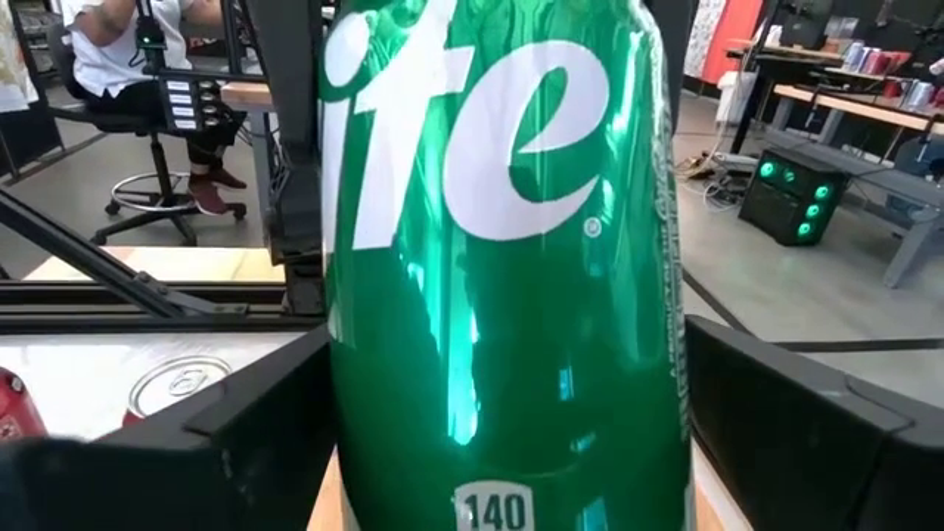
My fingers vs the red can at pixel (24, 418): how far apart, left to right?
=> The TCP must translate sideways to align with the red can at pixel (24, 418), by 27.3 centimetres to the left.
From where the fingers are now, what move reaches the green can at pixel (503, 267)? Give all three directions.
=> Relative to the gripper's fingertips, the green can at pixel (503, 267) is positioned 0.5 centimetres to the left, 3.1 centimetres up and 3.1 centimetres back.
What's the range from the camera to the red can at pixel (24, 418)?
=> The range from the camera to the red can at pixel (24, 418) is 28.1 centimetres.
